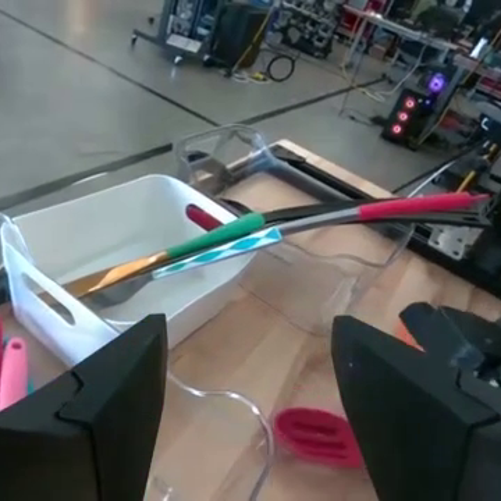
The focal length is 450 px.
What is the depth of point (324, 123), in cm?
404.8
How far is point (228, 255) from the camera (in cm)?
39.8
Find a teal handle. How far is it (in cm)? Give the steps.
Location: (244, 224)
Edges: (169, 258), (263, 217)
Apparent span = √((263 - 169)² + (258 - 217)²) = 103 px
True span ≈ 9.7 cm
Distance from the camera = focal length · true span / apparent span = 450 · 9.7 / 103 = 42.4 cm
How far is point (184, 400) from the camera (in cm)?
35.8
